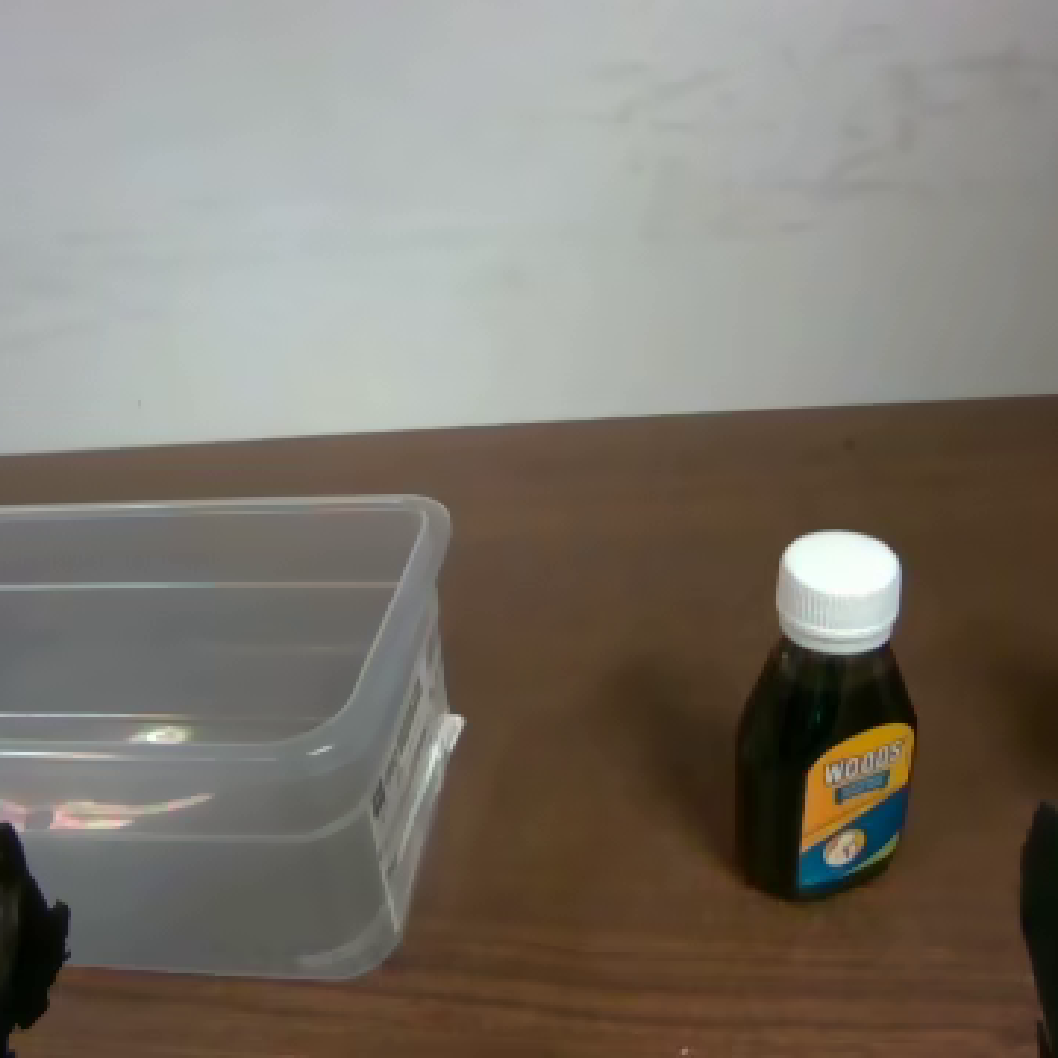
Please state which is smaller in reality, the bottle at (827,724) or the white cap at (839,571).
the white cap
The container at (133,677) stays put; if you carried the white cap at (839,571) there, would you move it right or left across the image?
left
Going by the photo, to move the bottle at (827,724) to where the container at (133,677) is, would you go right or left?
left
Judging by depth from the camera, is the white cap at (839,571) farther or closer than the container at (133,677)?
closer
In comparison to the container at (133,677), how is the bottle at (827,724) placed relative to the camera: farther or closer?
closer
